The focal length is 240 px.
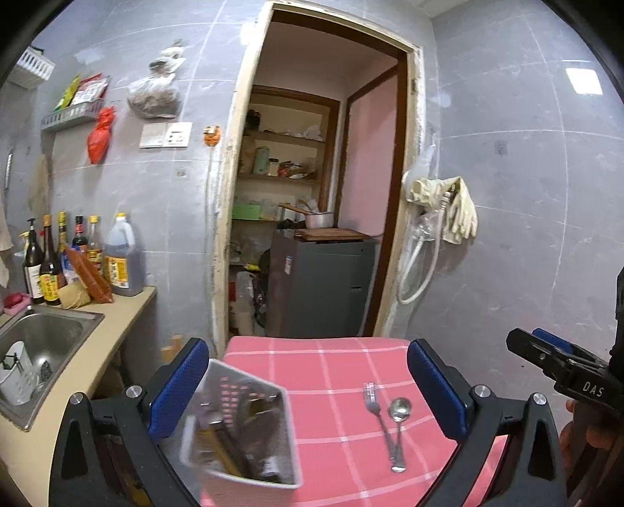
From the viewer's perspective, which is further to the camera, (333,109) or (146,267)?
(333,109)

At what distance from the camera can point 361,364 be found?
0.469 meters

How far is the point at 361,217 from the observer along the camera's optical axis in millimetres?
1601

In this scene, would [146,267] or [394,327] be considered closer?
[146,267]

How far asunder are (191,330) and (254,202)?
142.8 centimetres

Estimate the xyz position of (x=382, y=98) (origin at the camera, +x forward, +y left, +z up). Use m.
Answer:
(1.261, -0.501, 1.177)

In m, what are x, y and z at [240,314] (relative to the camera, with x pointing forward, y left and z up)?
(1.740, 0.509, -0.324)

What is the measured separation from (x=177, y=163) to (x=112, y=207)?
27.0 centimetres

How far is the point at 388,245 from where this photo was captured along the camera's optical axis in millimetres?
1021

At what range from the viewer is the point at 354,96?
1.588 m

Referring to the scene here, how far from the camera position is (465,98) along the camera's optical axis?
64.0cm

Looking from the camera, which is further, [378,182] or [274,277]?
[274,277]

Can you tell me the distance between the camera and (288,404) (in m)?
0.203

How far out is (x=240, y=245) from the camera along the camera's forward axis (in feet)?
6.617

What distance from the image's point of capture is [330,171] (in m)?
1.965

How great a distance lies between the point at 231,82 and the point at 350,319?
136.1cm

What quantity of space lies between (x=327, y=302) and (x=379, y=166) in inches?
35.46

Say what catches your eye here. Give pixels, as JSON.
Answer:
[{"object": "utensil caddy", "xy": [241, 421]}]
